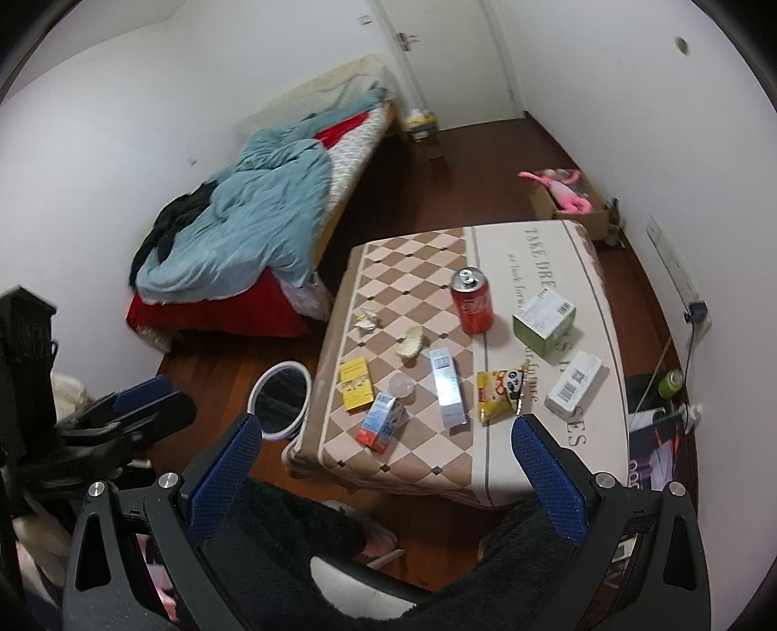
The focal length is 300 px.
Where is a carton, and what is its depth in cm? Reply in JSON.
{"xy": [382, 421], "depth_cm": 44.0}
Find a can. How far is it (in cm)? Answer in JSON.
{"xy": [472, 301], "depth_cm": 44.5}
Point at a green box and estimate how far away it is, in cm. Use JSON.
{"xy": [544, 321], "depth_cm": 41.7}
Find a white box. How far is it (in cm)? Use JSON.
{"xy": [574, 384], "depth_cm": 36.8}
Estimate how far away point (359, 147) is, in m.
1.36
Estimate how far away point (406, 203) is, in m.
1.69
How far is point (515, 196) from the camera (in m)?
1.39
